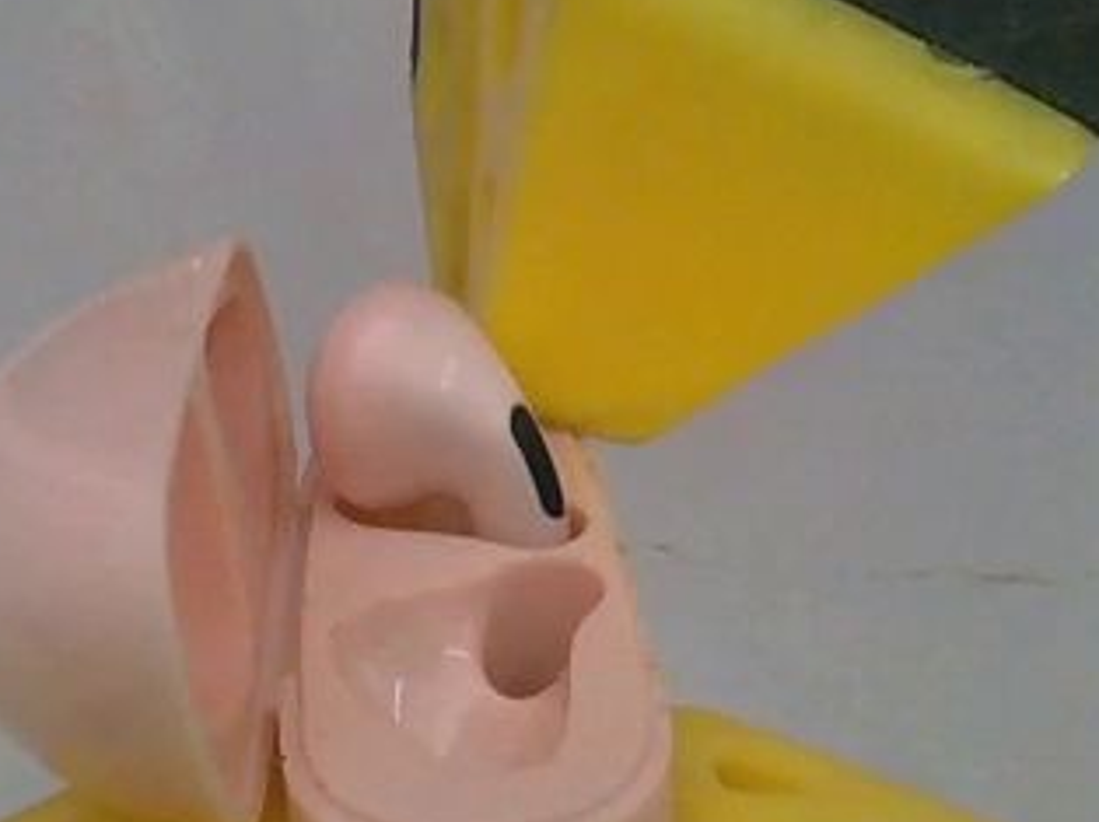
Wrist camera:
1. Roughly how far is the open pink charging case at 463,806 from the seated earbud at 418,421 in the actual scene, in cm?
approx 2.4 cm
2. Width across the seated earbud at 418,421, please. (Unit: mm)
13 mm wide.
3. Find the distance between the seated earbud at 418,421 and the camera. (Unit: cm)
Approximately 8.3 cm.
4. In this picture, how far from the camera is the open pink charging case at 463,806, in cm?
Approximately 6.6 cm.
